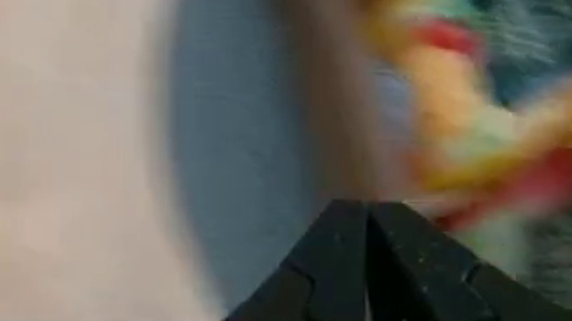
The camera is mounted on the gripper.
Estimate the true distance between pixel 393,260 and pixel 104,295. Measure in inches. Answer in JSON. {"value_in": 4.4}
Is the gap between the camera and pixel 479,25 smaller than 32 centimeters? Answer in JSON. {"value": true}
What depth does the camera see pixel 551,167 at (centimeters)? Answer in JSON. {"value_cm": 13.9}
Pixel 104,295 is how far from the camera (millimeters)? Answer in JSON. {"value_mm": 170}
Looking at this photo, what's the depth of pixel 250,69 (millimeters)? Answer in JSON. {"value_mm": 209}
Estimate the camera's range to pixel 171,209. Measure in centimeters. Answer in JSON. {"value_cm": 18.4}
